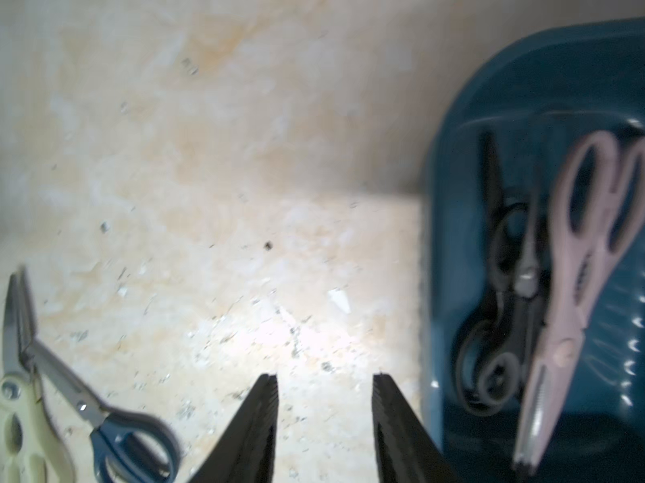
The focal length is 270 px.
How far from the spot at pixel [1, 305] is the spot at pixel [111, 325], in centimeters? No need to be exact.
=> About 9 centimetres.
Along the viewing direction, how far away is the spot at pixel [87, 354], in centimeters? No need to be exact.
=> About 21 centimetres.
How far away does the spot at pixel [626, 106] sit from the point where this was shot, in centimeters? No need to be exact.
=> About 16 centimetres.
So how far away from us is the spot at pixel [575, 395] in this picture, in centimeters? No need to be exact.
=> About 19 centimetres.
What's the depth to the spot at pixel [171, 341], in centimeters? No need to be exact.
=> About 20 centimetres.
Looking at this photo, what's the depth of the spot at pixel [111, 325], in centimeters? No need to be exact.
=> About 21 centimetres.
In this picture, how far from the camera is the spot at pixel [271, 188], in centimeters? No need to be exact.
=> About 18 centimetres.
